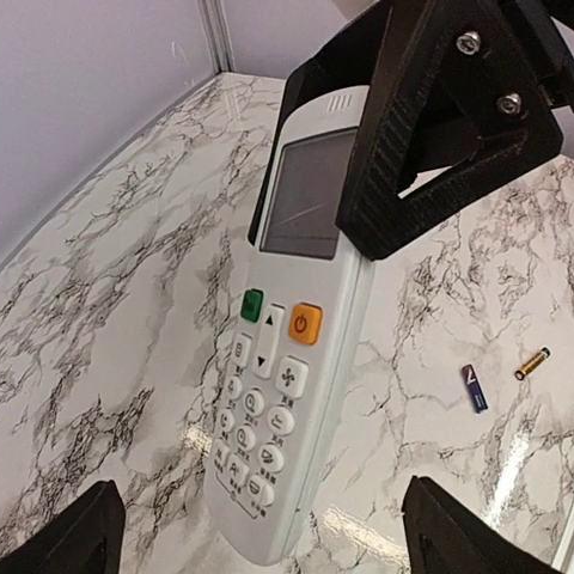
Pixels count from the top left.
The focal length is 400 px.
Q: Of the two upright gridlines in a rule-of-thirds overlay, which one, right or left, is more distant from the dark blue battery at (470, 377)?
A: left
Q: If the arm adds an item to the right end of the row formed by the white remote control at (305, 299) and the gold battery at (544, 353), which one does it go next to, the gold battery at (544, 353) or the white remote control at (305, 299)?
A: the gold battery
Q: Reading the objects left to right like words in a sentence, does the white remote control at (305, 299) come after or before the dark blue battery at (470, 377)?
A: before
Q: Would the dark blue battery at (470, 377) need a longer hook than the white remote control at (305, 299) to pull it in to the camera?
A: yes
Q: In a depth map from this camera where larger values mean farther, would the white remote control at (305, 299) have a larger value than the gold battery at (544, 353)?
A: no
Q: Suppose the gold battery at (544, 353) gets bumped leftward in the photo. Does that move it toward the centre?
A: yes
